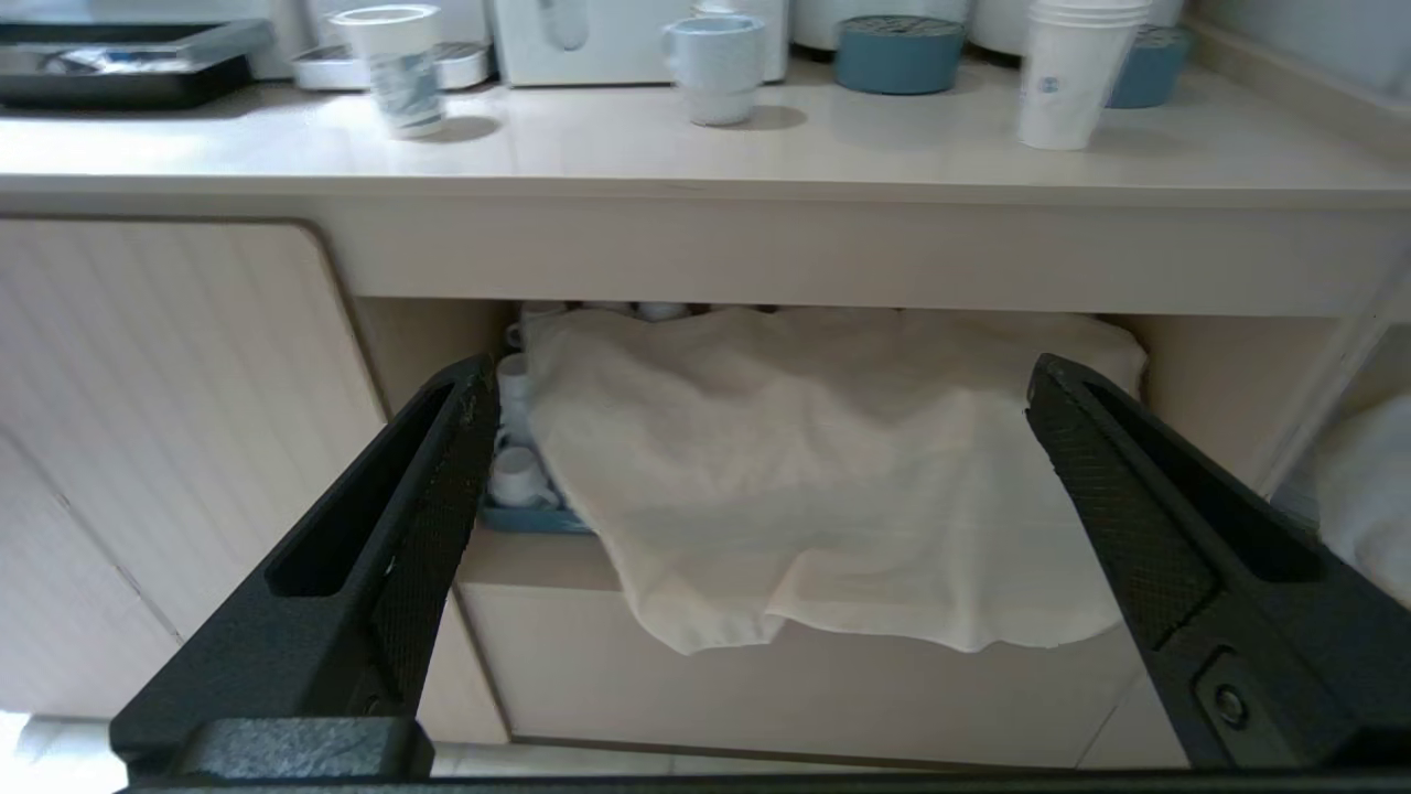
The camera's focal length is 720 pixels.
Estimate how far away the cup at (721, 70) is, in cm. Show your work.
Physical size: about 7.8 cm
Opposite edges: (670, 70), (764, 70)
Size in pixels = 764 - 670 = 94 px
Distance = focal length * physical size / size in pixels = 720 * 7.8 / 94 = 59.7 cm
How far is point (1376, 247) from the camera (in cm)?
51.5
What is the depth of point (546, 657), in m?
0.92
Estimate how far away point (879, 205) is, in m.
0.52
